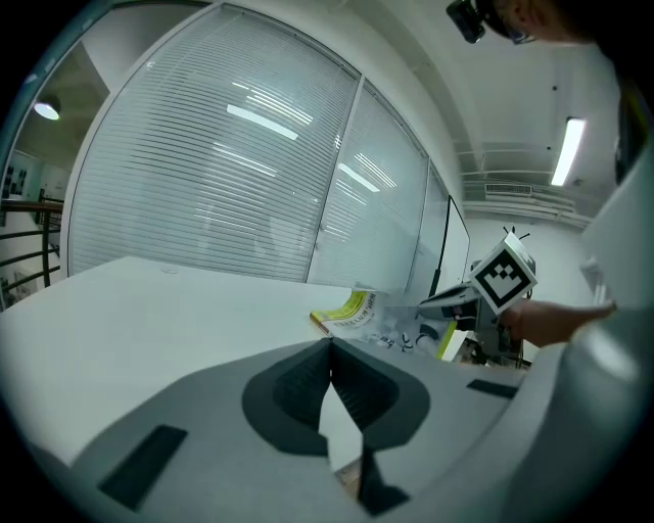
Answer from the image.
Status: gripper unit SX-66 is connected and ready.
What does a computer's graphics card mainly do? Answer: It processes and produces the images shown on the screen.
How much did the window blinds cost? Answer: The photo can't show what the blinds cost.
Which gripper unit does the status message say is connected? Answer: SX-66
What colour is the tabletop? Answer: The tabletop is white.
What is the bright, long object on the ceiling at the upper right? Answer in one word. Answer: Light
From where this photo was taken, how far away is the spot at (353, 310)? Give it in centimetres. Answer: Approximately 38.2 cm.
